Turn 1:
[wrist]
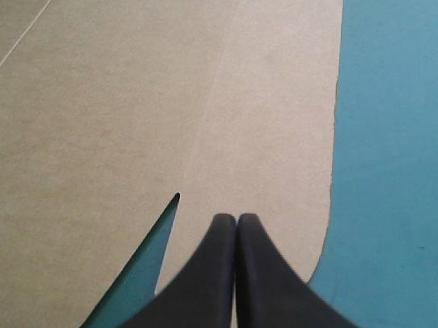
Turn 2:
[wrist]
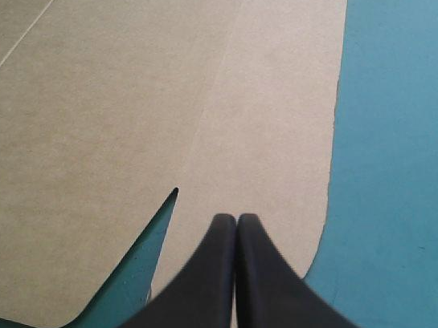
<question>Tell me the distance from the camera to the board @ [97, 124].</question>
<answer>~0.293 meters</answer>
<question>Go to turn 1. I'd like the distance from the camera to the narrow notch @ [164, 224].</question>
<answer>~0.255 meters</answer>
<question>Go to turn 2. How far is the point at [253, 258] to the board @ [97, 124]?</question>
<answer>~0.229 meters</answer>
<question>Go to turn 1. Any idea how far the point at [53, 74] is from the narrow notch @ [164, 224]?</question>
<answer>~0.160 meters</answer>
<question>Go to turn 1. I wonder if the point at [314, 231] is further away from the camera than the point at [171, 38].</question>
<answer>No</answer>
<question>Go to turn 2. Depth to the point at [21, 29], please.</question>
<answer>~0.345 meters</answer>
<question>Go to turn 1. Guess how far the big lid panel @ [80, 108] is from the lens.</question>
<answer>~0.301 meters</answer>
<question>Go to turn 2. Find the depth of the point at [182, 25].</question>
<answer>~0.351 meters</answer>
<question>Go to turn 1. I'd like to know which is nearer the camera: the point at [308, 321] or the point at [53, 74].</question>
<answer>The point at [308, 321]</answer>
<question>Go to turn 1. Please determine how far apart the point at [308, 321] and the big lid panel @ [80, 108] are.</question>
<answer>~0.270 meters</answer>
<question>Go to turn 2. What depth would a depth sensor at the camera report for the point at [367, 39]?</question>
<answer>~0.344 meters</answer>
